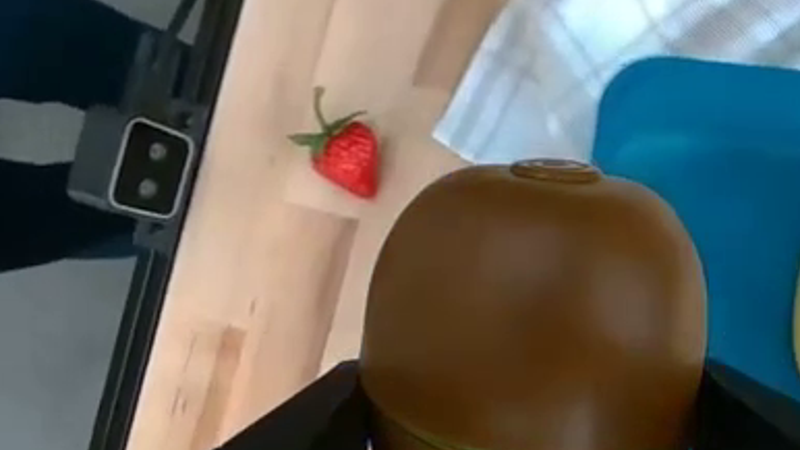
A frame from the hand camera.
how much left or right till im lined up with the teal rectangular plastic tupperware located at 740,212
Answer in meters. Right 0.100 meters.
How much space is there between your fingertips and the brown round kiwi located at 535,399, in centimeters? Roughly 2.6 centimeters.
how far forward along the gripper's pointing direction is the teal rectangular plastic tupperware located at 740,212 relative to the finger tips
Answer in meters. Roughly 0.173 meters.
